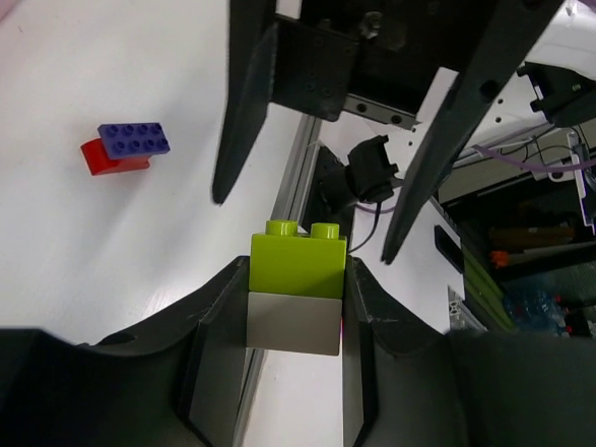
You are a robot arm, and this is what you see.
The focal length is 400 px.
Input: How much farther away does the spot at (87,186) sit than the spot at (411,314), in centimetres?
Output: approx. 29.1 centimetres
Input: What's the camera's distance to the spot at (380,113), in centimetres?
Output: approx. 21.6 centimetres
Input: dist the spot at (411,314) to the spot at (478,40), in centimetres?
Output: approx. 12.4 centimetres
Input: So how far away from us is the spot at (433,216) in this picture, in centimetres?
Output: approx. 103.7 centimetres
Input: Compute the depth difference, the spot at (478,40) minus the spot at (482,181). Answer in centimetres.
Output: approx. -372.6 centimetres
